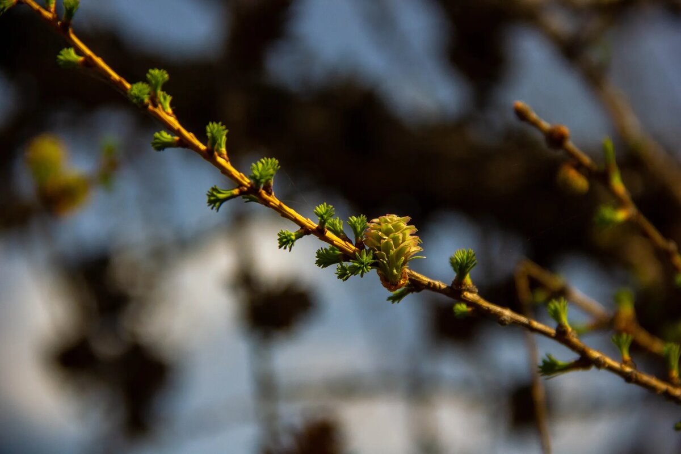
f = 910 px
object width the young green cone - 1.2 centimetres.
camera range to the young green cone - 20.4 centimetres.
physical length of the young green cone - 1.7 centimetres.
